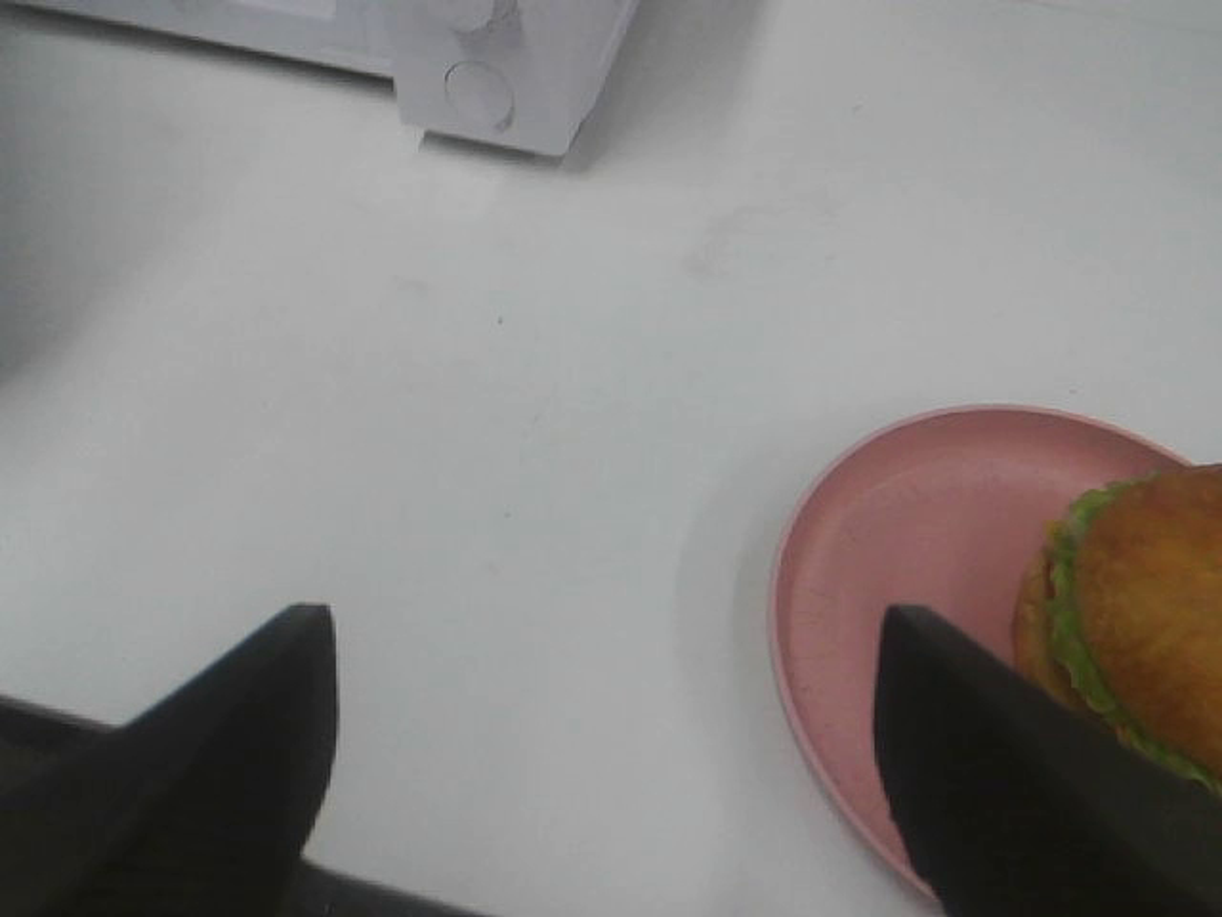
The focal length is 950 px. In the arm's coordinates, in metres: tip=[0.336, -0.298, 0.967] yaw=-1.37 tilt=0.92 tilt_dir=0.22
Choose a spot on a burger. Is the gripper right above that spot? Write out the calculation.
Burger: at (1137, 612)
Going straight down, the gripper lands at: (613, 880)
Offset right in the picture ≈ 0.144 m
Offset up in the picture ≈ 0.057 m
Picture right, in the arm's axes = (cos(yaw), sin(yaw)) = (cos(-1.37), sin(-1.37)) = (0.199, -0.980)
Picture up, in the arm's axes = (-sin(yaw), cos(yaw)) = (0.980, 0.199)
Move = offset right × picture right + offset up × picture up = 0.144 × (0.199, -0.980) + 0.057 × (0.980, 0.199) = (0.085, -0.130) m
New position = tip + move = (0.336, -0.298) + (0.085, -0.130) = (0.421, -0.428) m
Distance to move = √(0.085² + (-0.130)²) = 0.155 m
Lined up (within 0.02 m)? 0.155 ≥ 0.02, so no
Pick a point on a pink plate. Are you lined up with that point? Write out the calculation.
Pink plate: at (898, 575)
Going straight down, the gripper lands at: (613, 880)
Offset right in the picture ≈ 0.111 m
Offset up in the picture ≈ 0.106 m
Picture right, in the arm's axes = (cos(yaw), sin(yaw)) = (cos(-1.37), sin(-1.37)) = (0.199, -0.980)
Picture up, in the arm's axes = (-sin(yaw), cos(yaw)) = (0.980, 0.199)
Move = offset right × picture right + offset up × picture up = 0.111 × (0.199, -0.980) + 0.106 × (0.980, 0.199) = (0.126, -0.088) m
New position = tip + move = (0.336, -0.298) + (0.126, -0.088) = (0.462, -0.386) m
Distance to move = √(0.126² + (-0.088)²) = 0.154 m
Lined up (within 0.02 m)? 0.154 ≥ 0.02, so no
